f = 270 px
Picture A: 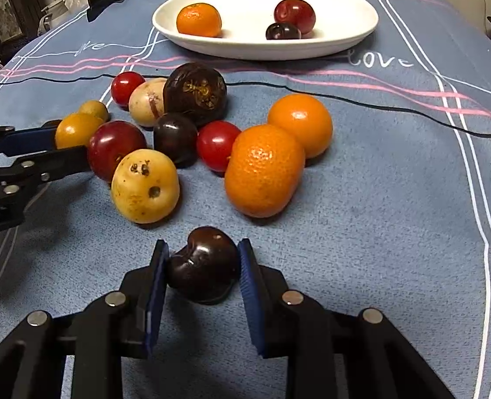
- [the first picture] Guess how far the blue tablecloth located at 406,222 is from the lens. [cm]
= 12.8
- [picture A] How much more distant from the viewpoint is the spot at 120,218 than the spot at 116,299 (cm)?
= 7.1
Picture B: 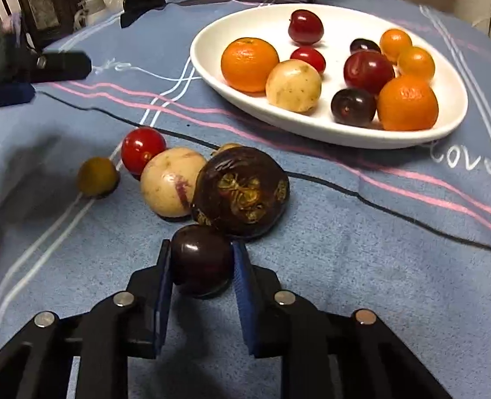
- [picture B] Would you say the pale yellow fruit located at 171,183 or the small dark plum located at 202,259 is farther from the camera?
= pale yellow fruit
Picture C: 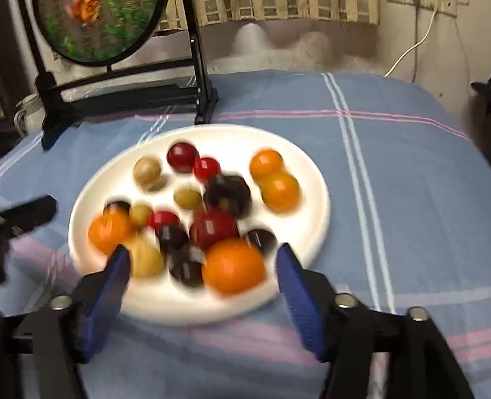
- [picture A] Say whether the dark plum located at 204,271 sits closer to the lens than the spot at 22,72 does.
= Yes
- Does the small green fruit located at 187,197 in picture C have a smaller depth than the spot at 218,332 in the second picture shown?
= No
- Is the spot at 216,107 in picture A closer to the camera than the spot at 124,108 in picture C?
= Yes
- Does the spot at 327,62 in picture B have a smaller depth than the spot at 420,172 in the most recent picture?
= Yes
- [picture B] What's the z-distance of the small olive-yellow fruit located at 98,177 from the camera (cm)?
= 14.8
